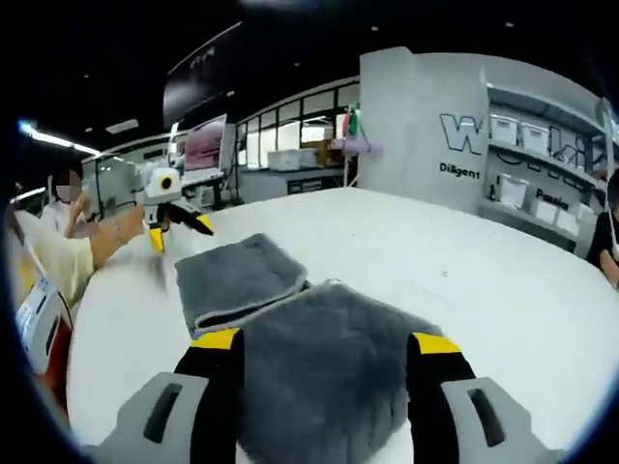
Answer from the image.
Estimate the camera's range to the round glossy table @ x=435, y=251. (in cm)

Around 39.0 cm

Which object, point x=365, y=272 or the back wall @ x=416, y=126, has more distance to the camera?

The back wall @ x=416, y=126

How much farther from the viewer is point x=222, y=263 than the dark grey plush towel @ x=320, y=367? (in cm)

Around 15.2 cm

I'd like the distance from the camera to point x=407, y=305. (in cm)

Around 24.3 cm

